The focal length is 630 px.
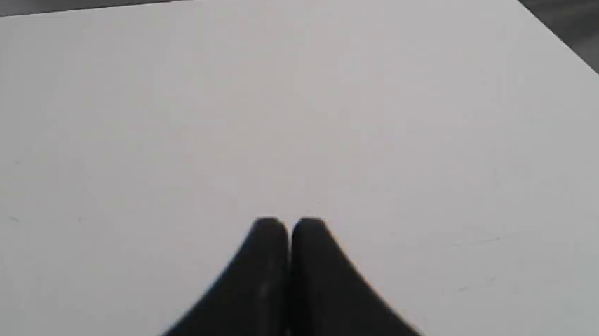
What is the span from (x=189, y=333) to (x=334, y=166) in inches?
13.88

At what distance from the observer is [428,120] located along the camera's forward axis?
1.563 feet

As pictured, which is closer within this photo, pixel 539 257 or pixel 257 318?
pixel 257 318

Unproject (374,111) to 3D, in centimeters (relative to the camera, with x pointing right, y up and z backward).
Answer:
(5.8, 4.4, -48.4)

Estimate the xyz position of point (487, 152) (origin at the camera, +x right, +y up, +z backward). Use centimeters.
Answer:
(13.1, 1.1, -44.3)

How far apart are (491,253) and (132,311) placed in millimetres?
200

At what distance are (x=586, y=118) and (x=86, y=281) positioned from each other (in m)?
0.373

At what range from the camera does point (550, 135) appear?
1.514ft

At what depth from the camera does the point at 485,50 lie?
22.51 inches

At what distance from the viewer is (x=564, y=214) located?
39.3 centimetres

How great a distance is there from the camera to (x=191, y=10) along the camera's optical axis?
0.636 meters

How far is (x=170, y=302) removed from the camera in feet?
1.090

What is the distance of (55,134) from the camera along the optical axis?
45.4 centimetres

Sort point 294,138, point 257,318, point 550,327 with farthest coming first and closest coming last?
1. point 294,138
2. point 550,327
3. point 257,318

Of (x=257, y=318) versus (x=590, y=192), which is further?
(x=590, y=192)

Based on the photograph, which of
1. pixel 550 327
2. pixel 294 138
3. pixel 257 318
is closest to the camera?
pixel 257 318

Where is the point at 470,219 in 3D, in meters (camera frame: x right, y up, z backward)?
(0.104, -0.031, -0.388)

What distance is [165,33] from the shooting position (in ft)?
1.941

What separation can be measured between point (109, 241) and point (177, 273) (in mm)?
50

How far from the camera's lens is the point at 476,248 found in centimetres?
36.8

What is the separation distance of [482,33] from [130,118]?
340mm

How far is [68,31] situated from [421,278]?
16.63 inches
